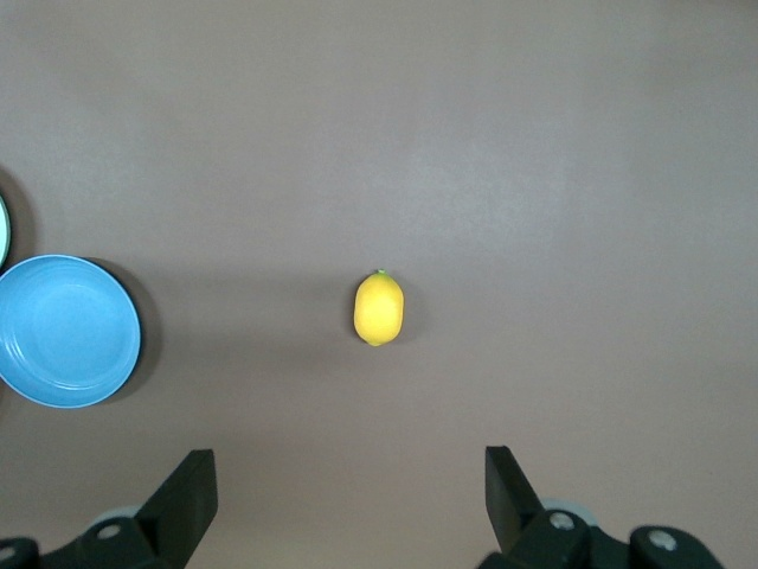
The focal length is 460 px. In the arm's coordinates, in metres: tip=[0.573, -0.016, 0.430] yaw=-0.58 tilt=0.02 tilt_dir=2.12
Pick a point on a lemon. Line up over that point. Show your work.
Lemon: pixel (377, 319)
Going straight down, the gripper lands at: (376, 303)
Offset right in the image ~ 0.002 m
Offset up in the image ~ -0.019 m
Image right, in the arm's axes = (cos(yaw), sin(yaw)) = (cos(-0.58), sin(-0.58)) = (0.836, -0.548)
Image up, in the arm's axes = (-sin(yaw), cos(yaw)) = (0.548, 0.836)
Move = offset right * image right + offset up * image up = 0.002 * (0.836, -0.548) + (-0.019) * (0.548, 0.836) = (-0.009, -0.017) m
Goal = tip + move = (0.573, -0.016) + (-0.009, -0.017) = (0.564, -0.033) m
Length of the move = sqrt((-0.009)**2 + (-0.017)**2) = 0.019 m
Lined up before moving (within 0.02 m)? 0.019 < 0.02, so yes
